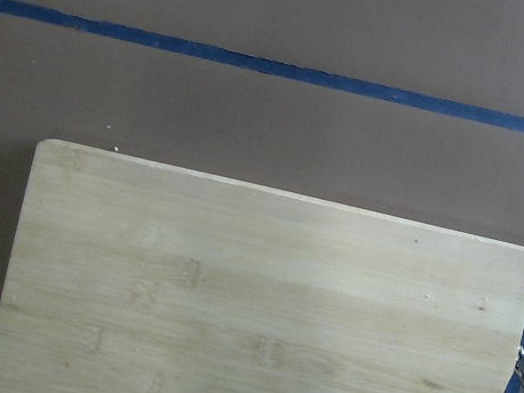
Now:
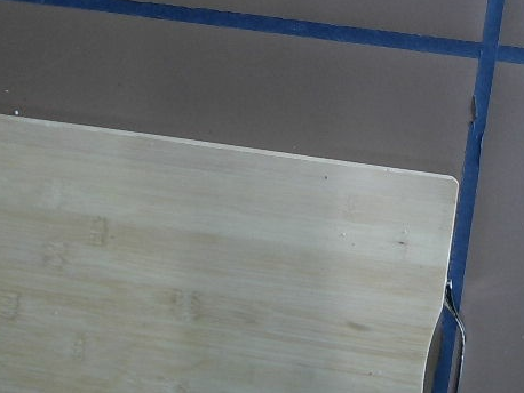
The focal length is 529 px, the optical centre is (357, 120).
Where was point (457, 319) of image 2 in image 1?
[522, 382]
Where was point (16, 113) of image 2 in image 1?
[117, 150]
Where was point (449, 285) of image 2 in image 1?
[521, 351]
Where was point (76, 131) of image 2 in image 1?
[178, 174]
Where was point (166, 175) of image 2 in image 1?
[263, 224]
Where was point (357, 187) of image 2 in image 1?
[444, 253]
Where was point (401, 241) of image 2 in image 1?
[480, 307]
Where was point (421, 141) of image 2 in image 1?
[504, 213]
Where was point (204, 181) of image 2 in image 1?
[299, 233]
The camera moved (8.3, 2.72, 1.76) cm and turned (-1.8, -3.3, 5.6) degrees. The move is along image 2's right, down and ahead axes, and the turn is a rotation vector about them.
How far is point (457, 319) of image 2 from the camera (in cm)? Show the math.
Same point in image 1: (522, 382)
Lens distortion: small
With the camera's turn undone = (522, 382) rotated by (1.8, 3.3, -5.6) degrees = (578, 348)
Parallax in x = 578 - 457 = 121 px
Pixels from centre = 578 - 357 = 221 px
Depth = (focal length × move right - pixels from centre × move ahead) / parallax = (529 × 8.3 - 221 × 1.76) / 121 = (4390.7 - 388.96) / 121 = 4001.74 / 121 = 33.1 cm
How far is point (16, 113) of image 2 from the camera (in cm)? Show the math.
Same point in image 1: (117, 150)
Lens distortion: small
With the camera's turn undone = (117, 150) rotated by (1.8, 3.3, -5.6) degrees = (156, 154)
Parallax in x = 156 - 16 = 140 px
Pixels from centre = 156 - 357 = -201 px
Depth = (focal length × move right - pixels from centre × move ahead) / parallax = (529 × 8.3 - (-201) × 1.76) / 140 = (4390.7 - (-353.76)) / 140 = 4744.46 / 140 = 33.9 cm
